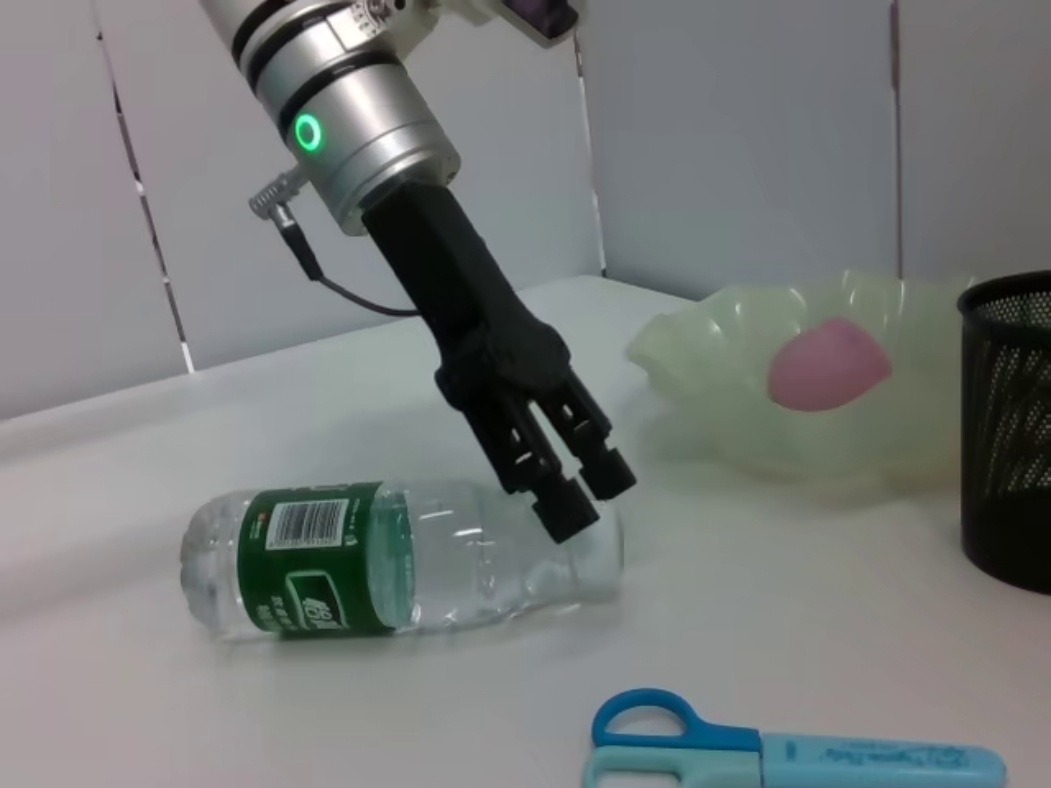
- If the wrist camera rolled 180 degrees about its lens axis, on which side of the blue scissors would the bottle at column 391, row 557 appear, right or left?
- Right.
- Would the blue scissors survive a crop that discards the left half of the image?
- Yes.
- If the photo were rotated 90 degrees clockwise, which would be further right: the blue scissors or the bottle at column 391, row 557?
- The bottle.
